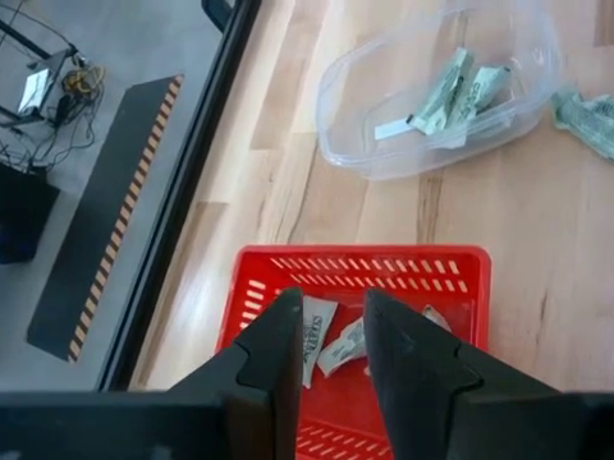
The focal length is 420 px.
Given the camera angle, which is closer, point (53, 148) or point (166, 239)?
point (166, 239)

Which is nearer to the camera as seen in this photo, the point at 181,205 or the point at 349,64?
the point at 349,64

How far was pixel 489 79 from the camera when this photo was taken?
26.6 cm

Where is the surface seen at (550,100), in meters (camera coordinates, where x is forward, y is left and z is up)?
(0.256, -0.149, 0.079)

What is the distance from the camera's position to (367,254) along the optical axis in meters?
0.23

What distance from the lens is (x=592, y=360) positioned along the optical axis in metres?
0.20

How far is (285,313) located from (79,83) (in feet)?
9.68

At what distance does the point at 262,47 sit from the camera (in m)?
0.43

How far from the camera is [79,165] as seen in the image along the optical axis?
2.21 m

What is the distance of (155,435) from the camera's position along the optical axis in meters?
0.04

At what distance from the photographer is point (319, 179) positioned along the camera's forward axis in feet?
1.08

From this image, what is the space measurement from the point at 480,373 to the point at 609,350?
0.19m

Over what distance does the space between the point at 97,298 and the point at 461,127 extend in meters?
1.77

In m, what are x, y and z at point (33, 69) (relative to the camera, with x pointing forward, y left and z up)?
(2.857, 1.925, 1.131)

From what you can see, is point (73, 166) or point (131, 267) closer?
point (131, 267)

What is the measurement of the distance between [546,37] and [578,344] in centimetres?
18.9

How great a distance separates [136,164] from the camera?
6.320ft
